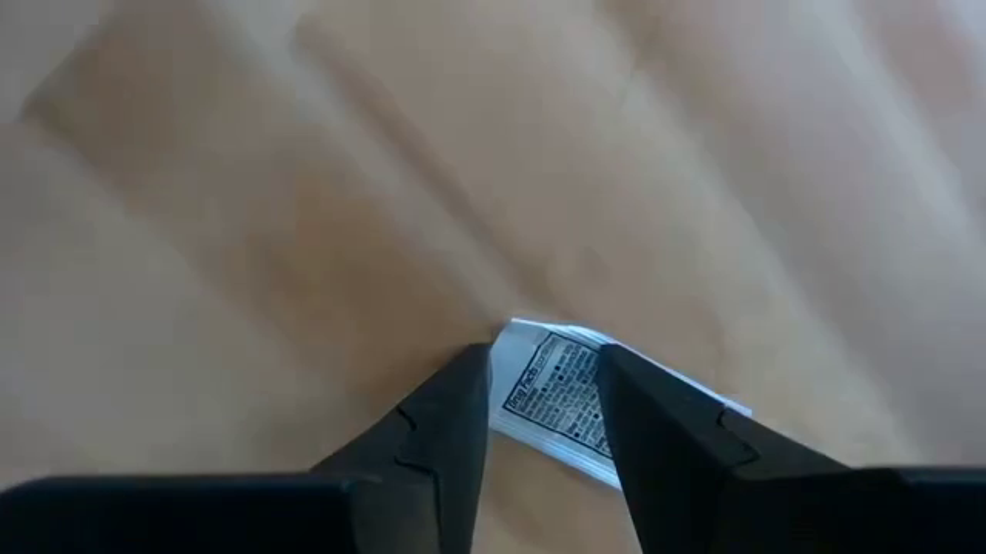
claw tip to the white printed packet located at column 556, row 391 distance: 0.7 centimeters.
